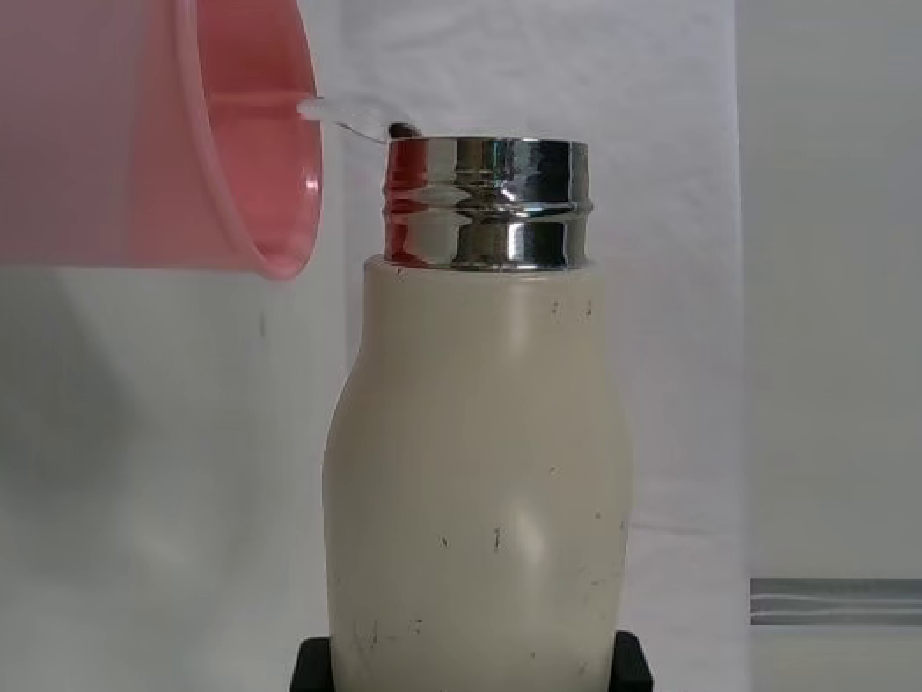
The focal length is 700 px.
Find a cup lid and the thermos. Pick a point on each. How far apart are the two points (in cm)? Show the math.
Cup lid: at (101, 132), depth ≈ 11.2 cm
Thermos: at (477, 527), depth ≈ 13.0 cm
Offset in the image plane ≈ 9.1 cm
Depth offset = 13.0 − 11.2 = 1.8 cm
Straight-line distance = √(offset in the image plane² + depth offset²) = √(9.1² + 1.8²) = 9.3 cm
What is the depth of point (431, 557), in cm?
13.4
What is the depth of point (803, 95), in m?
0.755
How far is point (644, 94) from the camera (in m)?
0.552
